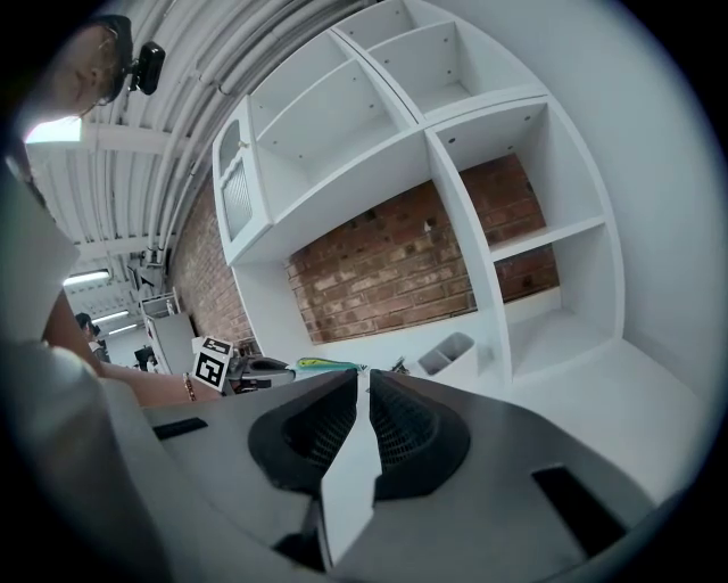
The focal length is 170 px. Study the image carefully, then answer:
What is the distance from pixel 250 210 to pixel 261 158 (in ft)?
0.555

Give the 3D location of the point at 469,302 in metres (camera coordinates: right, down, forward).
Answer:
(0.363, 0.046, 0.540)

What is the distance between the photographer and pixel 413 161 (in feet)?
1.096

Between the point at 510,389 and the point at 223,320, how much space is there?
188.5 cm

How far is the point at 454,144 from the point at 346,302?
640 mm

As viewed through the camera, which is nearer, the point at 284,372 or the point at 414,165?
the point at 284,372

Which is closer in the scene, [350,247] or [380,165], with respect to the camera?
[380,165]

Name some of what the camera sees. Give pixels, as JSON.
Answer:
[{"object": "pouch", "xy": [324, 364]}]

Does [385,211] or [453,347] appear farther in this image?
[385,211]

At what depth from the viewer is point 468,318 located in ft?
1.523

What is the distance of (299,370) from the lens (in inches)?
12.49

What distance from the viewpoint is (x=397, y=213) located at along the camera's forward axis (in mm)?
579

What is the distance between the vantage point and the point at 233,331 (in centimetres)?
124.8

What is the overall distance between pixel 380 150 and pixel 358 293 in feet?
1.678

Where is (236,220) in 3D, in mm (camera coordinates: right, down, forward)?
(-427, -229, 476)

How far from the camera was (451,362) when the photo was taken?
315 mm

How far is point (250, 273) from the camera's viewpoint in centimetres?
59.6

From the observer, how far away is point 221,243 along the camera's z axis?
110.1 centimetres
